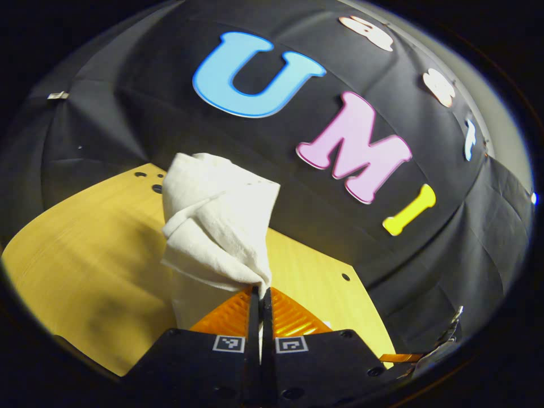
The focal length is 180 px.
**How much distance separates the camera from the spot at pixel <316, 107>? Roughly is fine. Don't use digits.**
seventeen inches

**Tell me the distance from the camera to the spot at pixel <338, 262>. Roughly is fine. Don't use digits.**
thirty-two inches

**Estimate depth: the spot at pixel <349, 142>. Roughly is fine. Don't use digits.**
nineteen inches

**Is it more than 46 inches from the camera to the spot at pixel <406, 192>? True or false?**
false

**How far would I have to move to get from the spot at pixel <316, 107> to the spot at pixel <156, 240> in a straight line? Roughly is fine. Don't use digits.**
twenty-two inches

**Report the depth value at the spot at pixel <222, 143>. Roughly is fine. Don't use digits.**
twenty inches

